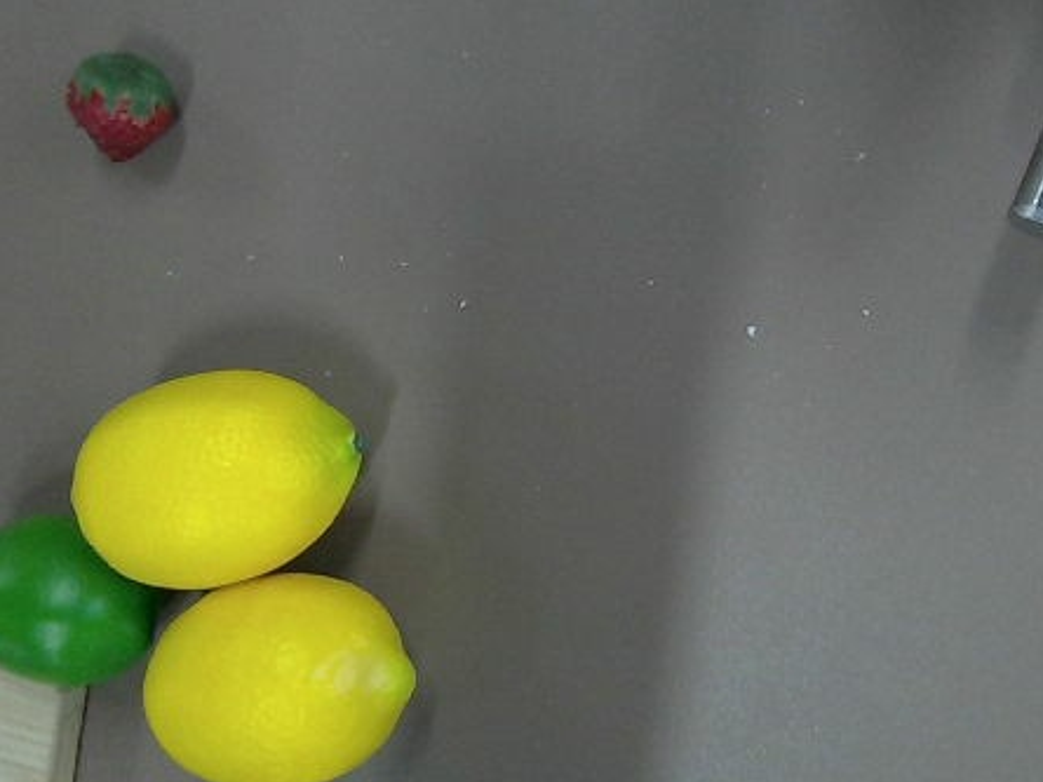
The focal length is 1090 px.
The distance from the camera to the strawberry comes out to 34.9 cm.
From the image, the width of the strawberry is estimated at 3.0 cm.
